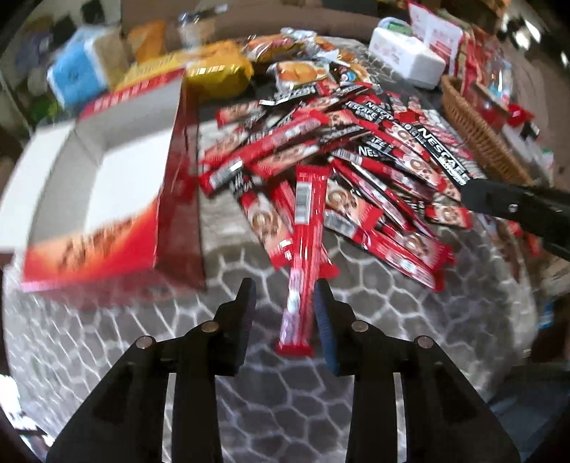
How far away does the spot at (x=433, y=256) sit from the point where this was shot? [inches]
6.4 in

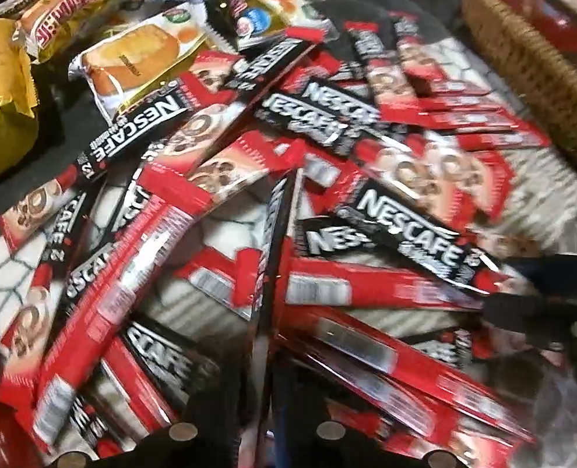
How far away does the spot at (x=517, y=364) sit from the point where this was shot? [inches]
6.3 in

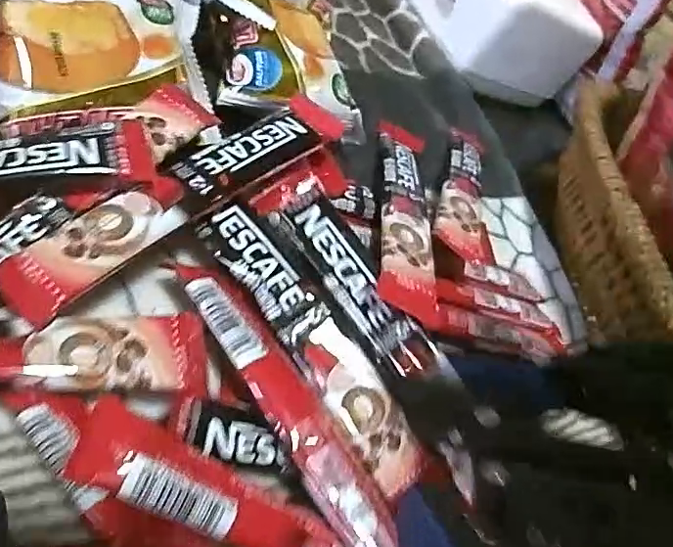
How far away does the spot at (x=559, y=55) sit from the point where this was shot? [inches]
15.6 in

